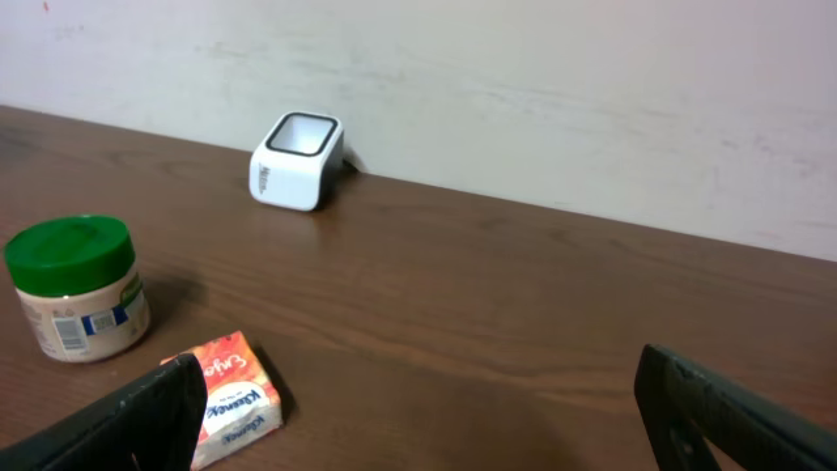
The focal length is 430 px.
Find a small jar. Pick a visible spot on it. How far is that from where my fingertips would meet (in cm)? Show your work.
Where the fingertips would meet: at (413, 389), depth ~ 9.5 cm
Small jar: at (71, 257), depth ~ 25.5 cm
Ahead = object depth - fingertip depth = 25.5 - 9.5 = 16.0 cm
Right of the fingertips ~ -20.8 cm
Down from the fingertips ~ -2.1 cm
Distance = sqrt(ahead**2 + right**2 + down**2) = sqrt(16.0**2 + (-20.8)**2 + (-2.1)**2) = 26.3 cm
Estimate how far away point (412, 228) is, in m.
0.50
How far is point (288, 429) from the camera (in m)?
0.26
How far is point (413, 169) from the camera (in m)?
0.62
